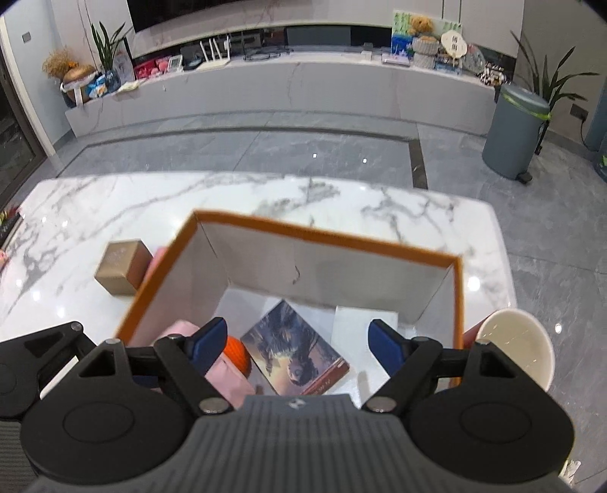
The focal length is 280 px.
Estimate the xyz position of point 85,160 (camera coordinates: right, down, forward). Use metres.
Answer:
(-1.536, -0.688, 1.528)

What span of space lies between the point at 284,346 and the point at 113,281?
227mm

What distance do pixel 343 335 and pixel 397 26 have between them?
161.9cm

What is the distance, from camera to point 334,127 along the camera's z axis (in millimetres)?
1304

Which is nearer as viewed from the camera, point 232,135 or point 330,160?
point 330,160

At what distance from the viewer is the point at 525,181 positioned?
3.164 ft

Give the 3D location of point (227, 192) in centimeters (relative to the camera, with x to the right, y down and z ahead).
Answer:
(-10.9, -9.6, 41.5)

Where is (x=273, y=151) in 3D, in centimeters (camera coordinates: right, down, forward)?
(-11.7, -46.8, 120.9)

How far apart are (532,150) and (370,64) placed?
0.866 m

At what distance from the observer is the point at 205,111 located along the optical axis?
1.549 metres

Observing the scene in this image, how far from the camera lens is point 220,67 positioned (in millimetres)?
1303

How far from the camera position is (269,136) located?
1300 mm

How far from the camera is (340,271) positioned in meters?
0.227

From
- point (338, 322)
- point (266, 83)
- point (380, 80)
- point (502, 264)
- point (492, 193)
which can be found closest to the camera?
point (338, 322)

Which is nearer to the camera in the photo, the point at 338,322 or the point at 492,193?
the point at 338,322

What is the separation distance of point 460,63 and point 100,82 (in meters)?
2.489

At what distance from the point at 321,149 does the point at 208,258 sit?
105.8cm

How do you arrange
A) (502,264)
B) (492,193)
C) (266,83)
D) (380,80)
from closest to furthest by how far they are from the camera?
(502,264) → (492,193) → (380,80) → (266,83)

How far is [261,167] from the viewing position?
3.737 ft

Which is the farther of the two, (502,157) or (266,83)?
(266,83)

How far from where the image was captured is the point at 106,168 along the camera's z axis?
1.367m

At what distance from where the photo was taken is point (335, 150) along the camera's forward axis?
46.12 inches

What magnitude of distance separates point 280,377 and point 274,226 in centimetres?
11.6
